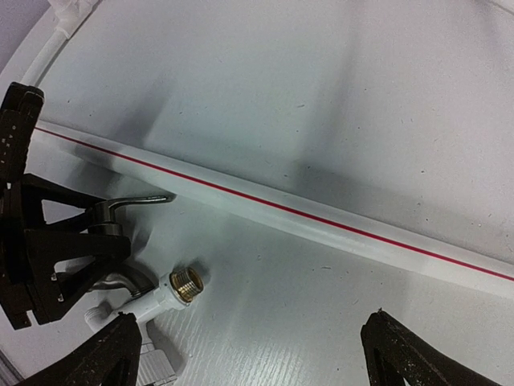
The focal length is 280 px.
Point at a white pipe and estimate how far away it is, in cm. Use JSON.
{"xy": [324, 224], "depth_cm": 16.4}
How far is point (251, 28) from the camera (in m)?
0.256
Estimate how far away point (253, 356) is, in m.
0.172
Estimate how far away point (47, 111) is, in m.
0.286
